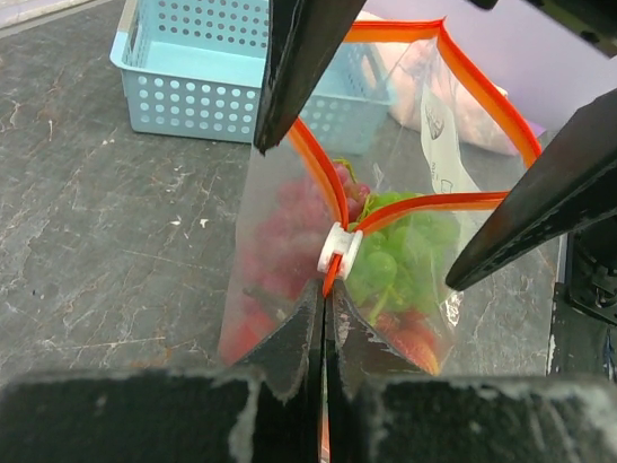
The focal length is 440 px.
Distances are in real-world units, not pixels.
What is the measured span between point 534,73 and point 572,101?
7.9 cm

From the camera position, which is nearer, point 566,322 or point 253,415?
point 253,415

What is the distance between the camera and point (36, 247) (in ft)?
1.206

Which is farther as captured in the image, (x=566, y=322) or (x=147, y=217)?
(x=566, y=322)

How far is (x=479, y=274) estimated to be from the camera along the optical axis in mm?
132

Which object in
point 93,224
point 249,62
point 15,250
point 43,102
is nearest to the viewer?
point 15,250

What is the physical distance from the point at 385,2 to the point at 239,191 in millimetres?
489

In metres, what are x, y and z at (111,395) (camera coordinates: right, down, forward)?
(-0.015, 0.012, 0.033)

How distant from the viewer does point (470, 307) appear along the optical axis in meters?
0.427

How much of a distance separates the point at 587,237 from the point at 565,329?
0.126 metres

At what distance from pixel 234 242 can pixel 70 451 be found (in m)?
0.389

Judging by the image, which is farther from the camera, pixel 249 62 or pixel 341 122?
pixel 249 62

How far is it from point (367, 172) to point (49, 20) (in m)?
0.454

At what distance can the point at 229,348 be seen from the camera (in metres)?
0.348

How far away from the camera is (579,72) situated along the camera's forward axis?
2.209 feet

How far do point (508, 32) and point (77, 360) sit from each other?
28.80 inches

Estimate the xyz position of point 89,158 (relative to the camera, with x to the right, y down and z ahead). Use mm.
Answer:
(-215, -72, 443)

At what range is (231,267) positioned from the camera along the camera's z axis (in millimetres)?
398

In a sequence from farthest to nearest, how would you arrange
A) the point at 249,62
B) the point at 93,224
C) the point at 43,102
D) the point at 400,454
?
the point at 249,62 > the point at 43,102 > the point at 93,224 > the point at 400,454

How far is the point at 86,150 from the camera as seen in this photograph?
44.9 cm

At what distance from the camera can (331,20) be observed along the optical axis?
0.127 metres

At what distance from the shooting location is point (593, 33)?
0.123m

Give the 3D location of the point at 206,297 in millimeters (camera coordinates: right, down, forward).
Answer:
(-84, 55, 372)
